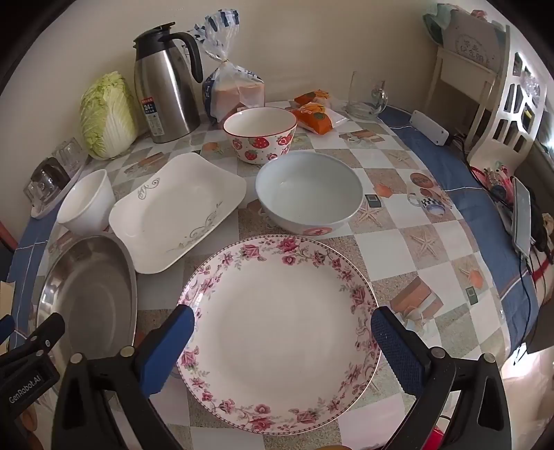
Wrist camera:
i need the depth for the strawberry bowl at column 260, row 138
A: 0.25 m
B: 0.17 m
A
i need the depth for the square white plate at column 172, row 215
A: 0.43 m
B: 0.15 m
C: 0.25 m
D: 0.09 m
C
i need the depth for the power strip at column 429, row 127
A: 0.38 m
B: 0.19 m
A
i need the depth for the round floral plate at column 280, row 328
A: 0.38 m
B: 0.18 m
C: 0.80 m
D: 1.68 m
B
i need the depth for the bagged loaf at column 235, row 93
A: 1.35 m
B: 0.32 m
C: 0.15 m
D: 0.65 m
B
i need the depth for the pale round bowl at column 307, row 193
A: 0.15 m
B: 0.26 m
B
